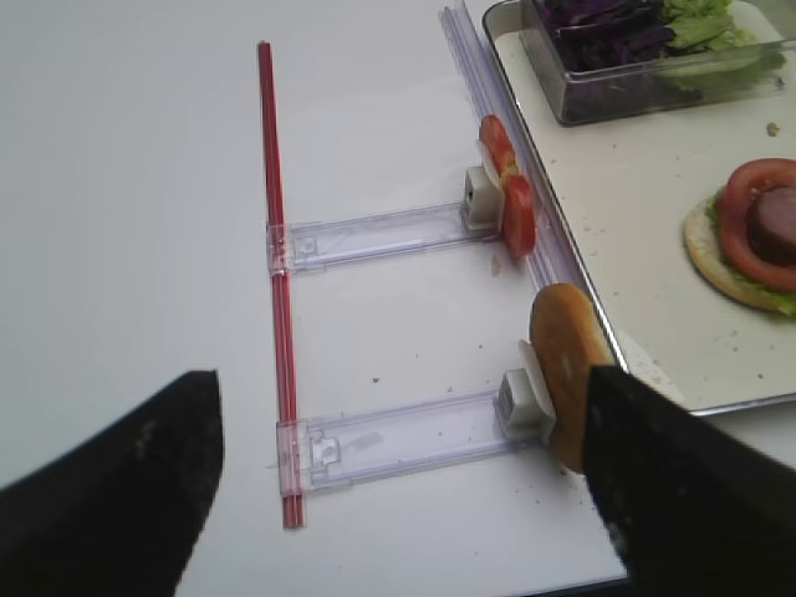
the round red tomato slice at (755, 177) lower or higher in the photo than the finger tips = higher
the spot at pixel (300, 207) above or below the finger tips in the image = above
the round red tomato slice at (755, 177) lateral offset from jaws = 22.3 cm right
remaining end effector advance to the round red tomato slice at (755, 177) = 27.1 cm
